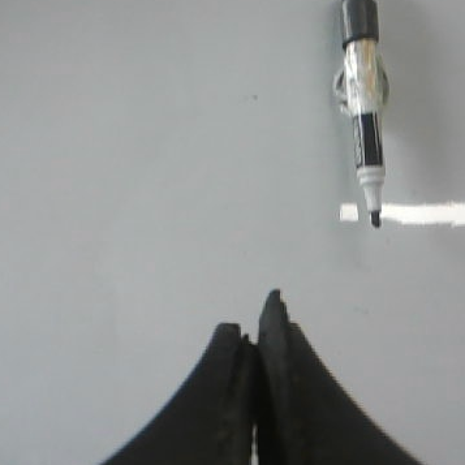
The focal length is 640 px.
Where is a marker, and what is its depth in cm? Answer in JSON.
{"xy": [361, 87], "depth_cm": 33.3}
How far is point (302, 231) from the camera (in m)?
0.355
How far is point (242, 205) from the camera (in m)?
0.358
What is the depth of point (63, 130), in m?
0.367
